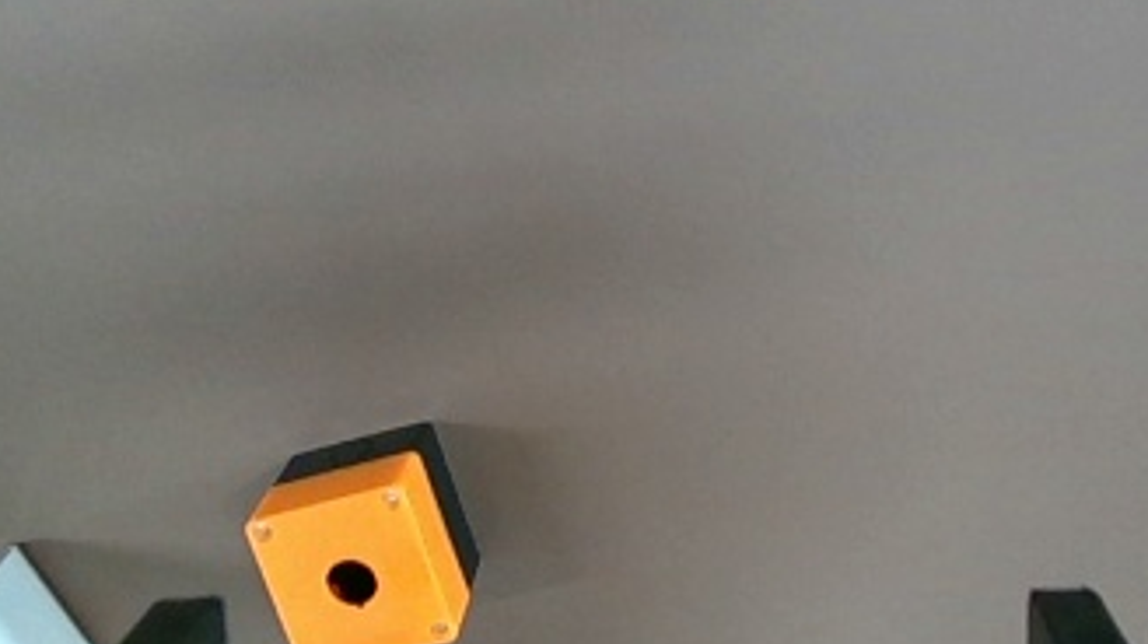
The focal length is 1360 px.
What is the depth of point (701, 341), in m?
0.618
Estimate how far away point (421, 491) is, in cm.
58.6
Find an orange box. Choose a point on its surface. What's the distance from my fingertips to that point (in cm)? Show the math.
Where the fingertips would meet: pixel (630, 617), depth ≈ 16.4 cm
Orange box: pixel (365, 547), depth ≈ 57.3 cm
Ahead = object depth − fingertip depth = 57.3 − 16.4 = 40.9 cm
Right of the fingertips ≈ -13.9 cm
Down from the fingertips ≈ 12.0 cm
Total distance = √(ahead² + right² + down²) = √(40.9² + (-13.9)² + 12.0²) = 44.8 cm
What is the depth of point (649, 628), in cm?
65.0
